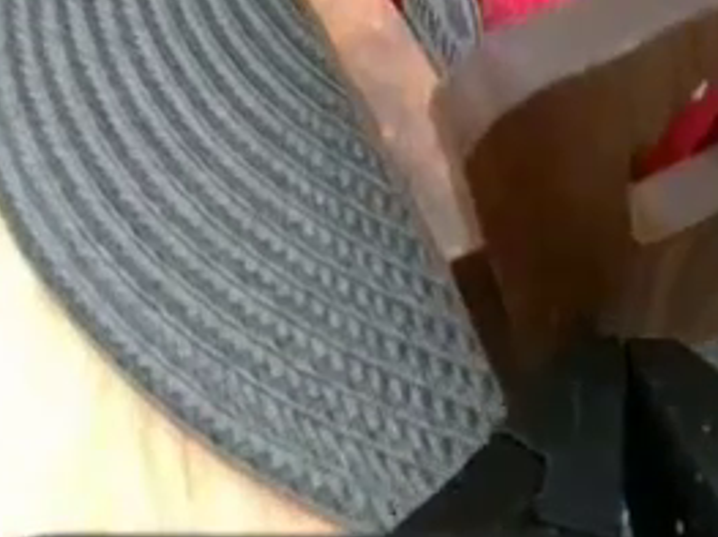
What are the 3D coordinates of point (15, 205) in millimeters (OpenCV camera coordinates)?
(-61, -12, 178)

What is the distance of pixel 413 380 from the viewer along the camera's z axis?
0.14 meters

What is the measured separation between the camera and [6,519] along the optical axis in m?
0.15

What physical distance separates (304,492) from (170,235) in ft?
0.18

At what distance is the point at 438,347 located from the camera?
0.14 m

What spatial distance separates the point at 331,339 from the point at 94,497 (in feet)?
0.13

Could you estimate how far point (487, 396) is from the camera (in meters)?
0.13

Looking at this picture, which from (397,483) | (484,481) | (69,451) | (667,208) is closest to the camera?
(484,481)

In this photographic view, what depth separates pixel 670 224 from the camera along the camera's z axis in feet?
0.32

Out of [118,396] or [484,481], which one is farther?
[118,396]

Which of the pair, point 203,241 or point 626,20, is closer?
point 626,20

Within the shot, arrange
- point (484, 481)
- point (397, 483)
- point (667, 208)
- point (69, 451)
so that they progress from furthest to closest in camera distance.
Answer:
point (69, 451), point (397, 483), point (667, 208), point (484, 481)

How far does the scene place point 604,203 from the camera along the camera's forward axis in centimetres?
8.9

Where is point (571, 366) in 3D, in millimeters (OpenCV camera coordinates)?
(22, 10, 92)

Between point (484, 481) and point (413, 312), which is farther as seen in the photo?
point (413, 312)

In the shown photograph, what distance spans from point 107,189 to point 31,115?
3.0 centimetres

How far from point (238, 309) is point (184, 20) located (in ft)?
0.24

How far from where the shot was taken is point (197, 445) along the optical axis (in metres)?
0.14

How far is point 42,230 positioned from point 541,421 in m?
0.12

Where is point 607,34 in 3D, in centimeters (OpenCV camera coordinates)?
(2.2, -2.0, 7.5)

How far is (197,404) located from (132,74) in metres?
0.07

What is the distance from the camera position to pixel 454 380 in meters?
0.13

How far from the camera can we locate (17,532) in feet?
0.48
